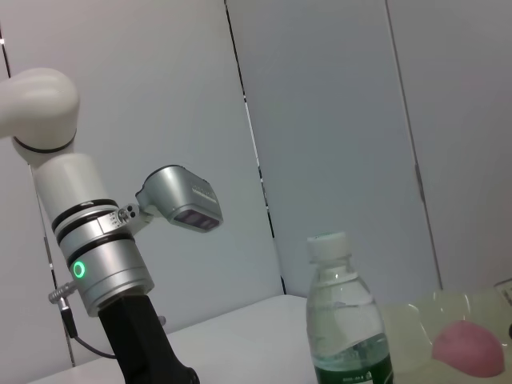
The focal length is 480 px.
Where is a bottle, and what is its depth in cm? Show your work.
Pixel: (349, 348)
Edge pixels: (307, 317), (375, 305)
Apparent size = √((375 - 307)² + (317 - 305)²) = 69 px
Real size ≈ 5.3 cm
Depth = focal length × real size / apparent size = 480 × 5.3 / 69 = 36.9 cm
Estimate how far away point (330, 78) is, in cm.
72.0
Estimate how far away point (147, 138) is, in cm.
86.9
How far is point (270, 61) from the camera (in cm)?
85.2
